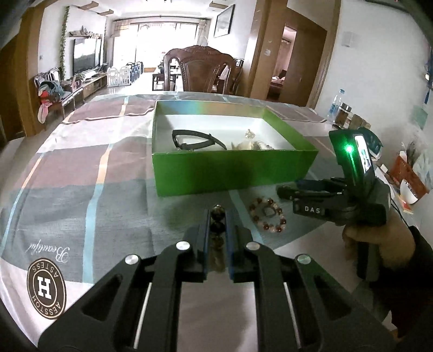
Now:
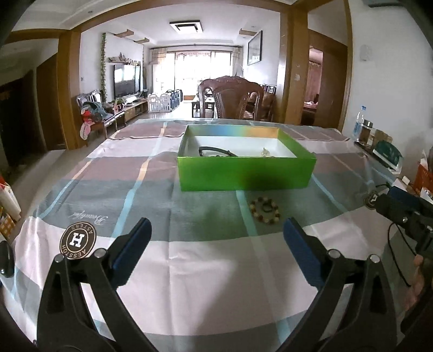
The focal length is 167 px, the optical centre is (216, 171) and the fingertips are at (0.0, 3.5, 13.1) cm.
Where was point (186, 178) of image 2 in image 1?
[164, 181]
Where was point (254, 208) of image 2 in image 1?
[256, 215]
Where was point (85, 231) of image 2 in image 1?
[49, 274]
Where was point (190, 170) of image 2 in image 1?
[169, 171]
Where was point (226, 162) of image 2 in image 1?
[214, 157]
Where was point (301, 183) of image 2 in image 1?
[298, 177]
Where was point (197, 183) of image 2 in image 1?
[178, 185]
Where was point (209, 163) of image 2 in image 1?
[193, 160]
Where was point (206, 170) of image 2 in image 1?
[189, 168]
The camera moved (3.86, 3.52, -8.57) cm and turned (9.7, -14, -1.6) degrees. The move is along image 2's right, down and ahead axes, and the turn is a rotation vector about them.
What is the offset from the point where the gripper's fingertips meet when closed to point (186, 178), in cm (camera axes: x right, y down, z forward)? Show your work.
Same point in image 1: (164, 181)
Lens distortion: small
Corrected for the turn = (164, 181) rotated by (-9.7, 14, 1.6) degrees = (205, 208)
Parallax in y = 208 - 178 = 30 px
Pixels from centre = 208 - 171 = 37 px
Depth = (focal length × move down - pixels from centre × move ahead) / parallax = (167 × 3.52 - 37 × (-8.57)) / 30 = (587.84 - (-317.09)) / 30 = 904.93 / 30 = 30.2 cm
Right of the camera ≈ -5.6 cm
Down from the camera ≈ 1.3 cm
Offset = (right, down, depth) - fingertips = (-5.6, 1.3, 30.2) - (0.0, 3.5, 13.1) = (-5.6, -2.2, 17.1) cm
Is that point where the fingertips would close? no
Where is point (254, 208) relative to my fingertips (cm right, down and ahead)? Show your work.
Same point in image 1: (256, 215)
Lens distortion: small
Corrected for the turn = (256, 215) rotated by (-9.7, 14, 1.6) degrees = (305, 255)
Parallax in x = 305 - 254 = 51 px
Pixels from centre = 305 - 216 = 89 px
Depth = (focal length × move right - pixels from centre × move ahead) / parallax = (167 × 3.86 - 89 × (-8.57)) / 51 = (644.62 - (-762.73)) / 51 = 1407.35 / 51 = 27.6 cm
Right of the camera ≈ 6.5 cm
Down from the camera ≈ 6.4 cm
Offset = (right, down, depth) - fingertips = (6.5, 6.4, 27.6) - (0.0, 3.5, 13.1) = (6.5, 2.9, 14.5) cm
Is that point where the fingertips would close? no
